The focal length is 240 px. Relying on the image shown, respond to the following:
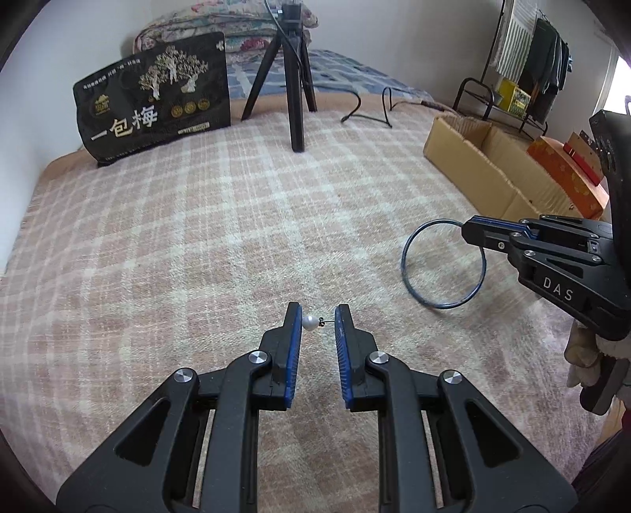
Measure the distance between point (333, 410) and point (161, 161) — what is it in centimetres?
31.7

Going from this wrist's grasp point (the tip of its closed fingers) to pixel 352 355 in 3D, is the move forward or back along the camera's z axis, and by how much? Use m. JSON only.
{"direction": "back", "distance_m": 0.051}

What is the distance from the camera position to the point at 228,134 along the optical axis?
0.291 meters

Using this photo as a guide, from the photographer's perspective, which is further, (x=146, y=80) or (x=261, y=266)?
(x=146, y=80)

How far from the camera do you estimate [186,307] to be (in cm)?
14.8

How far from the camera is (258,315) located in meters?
0.152

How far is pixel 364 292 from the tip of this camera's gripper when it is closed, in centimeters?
5.1

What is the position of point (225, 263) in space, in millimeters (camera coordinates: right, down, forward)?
(-67, 10, 172)

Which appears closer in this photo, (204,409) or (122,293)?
(204,409)

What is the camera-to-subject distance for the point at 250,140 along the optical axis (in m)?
0.282

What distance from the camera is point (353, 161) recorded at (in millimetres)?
266

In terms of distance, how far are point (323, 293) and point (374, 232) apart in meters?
0.074

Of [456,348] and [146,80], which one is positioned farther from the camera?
[146,80]

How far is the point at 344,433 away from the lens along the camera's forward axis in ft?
0.363

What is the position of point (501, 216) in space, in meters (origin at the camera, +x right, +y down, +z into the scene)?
(0.203, -0.036, 0.209)

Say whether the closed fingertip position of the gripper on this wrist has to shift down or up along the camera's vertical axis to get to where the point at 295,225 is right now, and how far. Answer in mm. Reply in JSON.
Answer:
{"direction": "up", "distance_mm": 55}

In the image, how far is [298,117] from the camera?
26.8 cm

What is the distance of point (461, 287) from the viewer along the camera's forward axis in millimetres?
177

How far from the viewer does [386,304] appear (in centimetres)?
16.3

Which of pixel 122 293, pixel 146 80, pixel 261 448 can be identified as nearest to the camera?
pixel 261 448

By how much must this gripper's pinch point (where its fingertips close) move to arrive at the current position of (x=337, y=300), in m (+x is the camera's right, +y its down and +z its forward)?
(0.015, 0.000, 0.032)

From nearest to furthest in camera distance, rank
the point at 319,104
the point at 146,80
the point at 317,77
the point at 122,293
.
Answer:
the point at 122,293 < the point at 146,80 < the point at 319,104 < the point at 317,77

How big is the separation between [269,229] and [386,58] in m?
1.775

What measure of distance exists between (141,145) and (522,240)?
1.405ft

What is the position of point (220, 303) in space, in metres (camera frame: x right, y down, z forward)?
(-0.065, 0.037, 0.154)

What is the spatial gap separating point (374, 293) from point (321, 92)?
1.415 feet

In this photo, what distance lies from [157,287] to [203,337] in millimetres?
56
